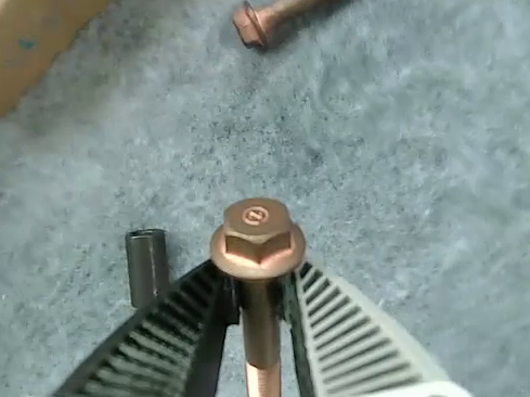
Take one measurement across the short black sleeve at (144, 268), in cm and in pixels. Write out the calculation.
True span ≈ 1.8 cm
Opposite edges: (128, 270), (168, 266)
Span in pixels = √((168 − 128)² + (270 − 266)²) = 40 px
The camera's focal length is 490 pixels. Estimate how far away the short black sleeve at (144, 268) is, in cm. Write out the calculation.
Depth = focal length × true span / span in pixels = 490 × 1.8 / 40 = 22.1 cm
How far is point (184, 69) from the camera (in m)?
0.225
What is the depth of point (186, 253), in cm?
23.3
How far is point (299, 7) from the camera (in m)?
0.207
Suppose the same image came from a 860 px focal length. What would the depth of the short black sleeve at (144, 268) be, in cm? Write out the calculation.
Depth = focal length × true span / span in pixels = 860 × 1.8 / 40 = 38.7 cm
